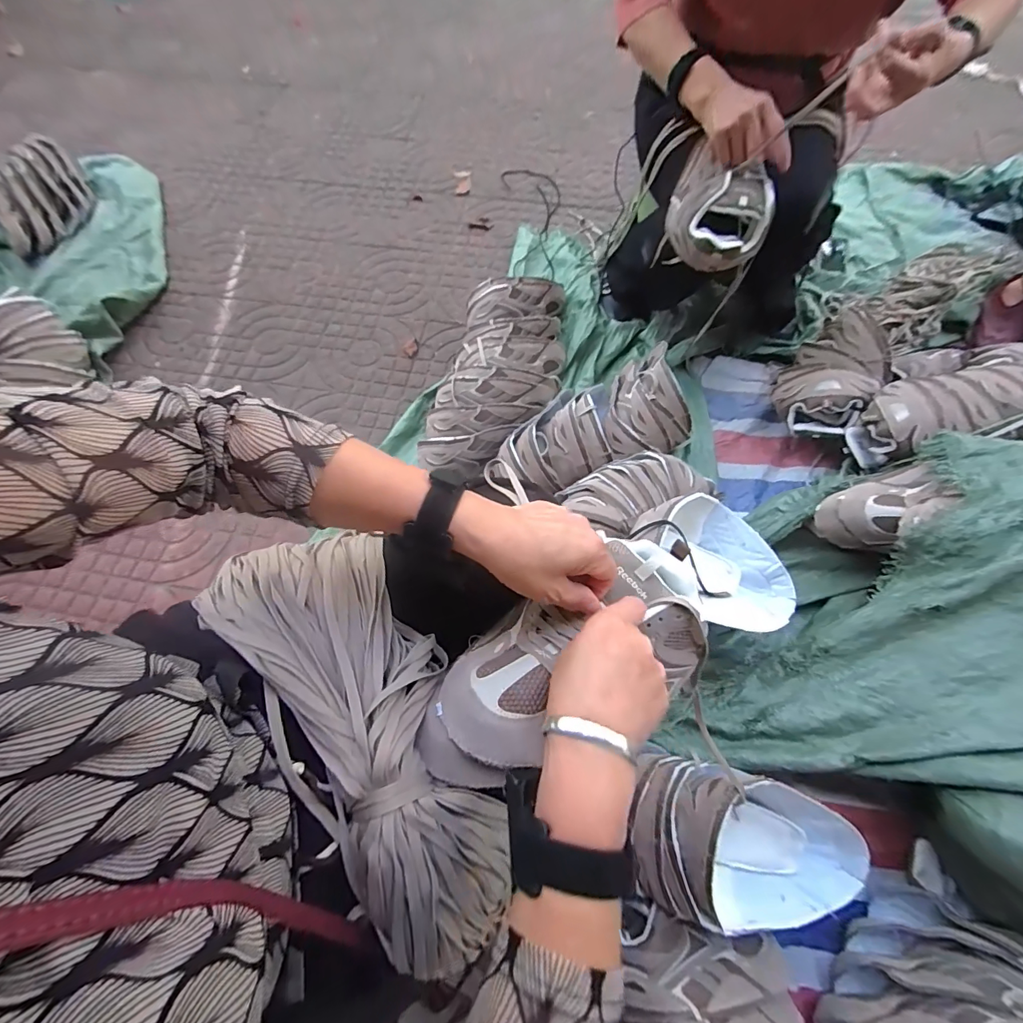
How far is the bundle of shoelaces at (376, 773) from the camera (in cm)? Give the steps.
Edges: (252, 551), (478, 957)
Physical size ~ 36.5 cm
Size in pixels = sqrt((478 - 252)**2 + (957 - 551)**2) = 465 px
Focal length ~ 450 px
Depth = focal length * physical size / size in pixels = 450 * 36.5 / 465 = 35.3 cm
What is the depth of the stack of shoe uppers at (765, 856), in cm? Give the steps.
Edges: (630, 825), (866, 884)
Physical size ~ 29.9 cm
Size in pixels = sqrt((866 - 630)**2 + (884 - 825)**2) = 243 px
Depth = focal length * physical size / size in pixels = 450 * 29.9 / 243 = 55.4 cm
